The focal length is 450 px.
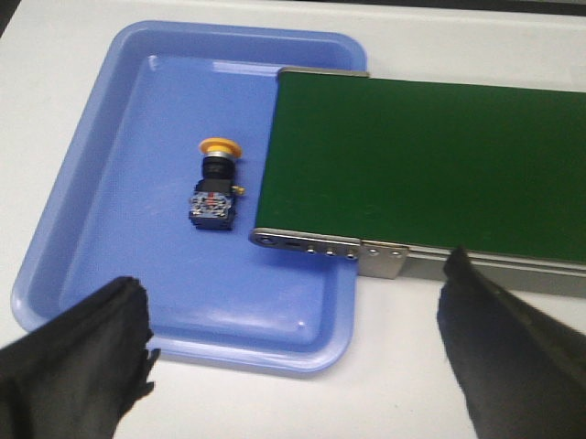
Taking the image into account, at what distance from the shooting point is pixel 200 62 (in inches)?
18.98

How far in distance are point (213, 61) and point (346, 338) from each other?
31.9cm

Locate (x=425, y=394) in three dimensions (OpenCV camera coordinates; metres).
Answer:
(0.095, 0.141, 0.327)

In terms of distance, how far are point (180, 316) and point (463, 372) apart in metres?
0.296

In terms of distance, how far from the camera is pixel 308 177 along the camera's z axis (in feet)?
1.117

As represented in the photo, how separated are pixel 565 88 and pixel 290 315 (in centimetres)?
35.6

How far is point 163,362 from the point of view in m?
0.344

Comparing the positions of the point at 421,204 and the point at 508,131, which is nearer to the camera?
the point at 421,204

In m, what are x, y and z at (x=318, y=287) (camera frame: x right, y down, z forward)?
(0.020, 0.072, 0.365)

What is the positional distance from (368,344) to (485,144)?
178 mm

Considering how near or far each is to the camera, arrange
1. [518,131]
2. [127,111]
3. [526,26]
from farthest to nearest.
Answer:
[526,26] → [127,111] → [518,131]

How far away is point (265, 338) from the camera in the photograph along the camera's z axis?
34.8 cm

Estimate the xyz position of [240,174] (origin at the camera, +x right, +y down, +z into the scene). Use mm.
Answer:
(-50, -23, 420)

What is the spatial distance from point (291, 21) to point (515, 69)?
0.244m

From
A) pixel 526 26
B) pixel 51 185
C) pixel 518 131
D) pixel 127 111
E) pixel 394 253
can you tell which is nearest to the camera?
pixel 394 253

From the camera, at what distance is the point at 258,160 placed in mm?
425

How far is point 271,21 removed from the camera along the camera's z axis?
0.510m

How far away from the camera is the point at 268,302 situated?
0.361 m

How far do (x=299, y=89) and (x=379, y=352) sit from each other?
0.725ft

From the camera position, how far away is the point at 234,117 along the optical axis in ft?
1.472

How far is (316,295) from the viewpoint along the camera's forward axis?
0.362 metres

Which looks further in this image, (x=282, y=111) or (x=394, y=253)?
(x=282, y=111)

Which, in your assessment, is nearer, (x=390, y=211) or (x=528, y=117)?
(x=390, y=211)
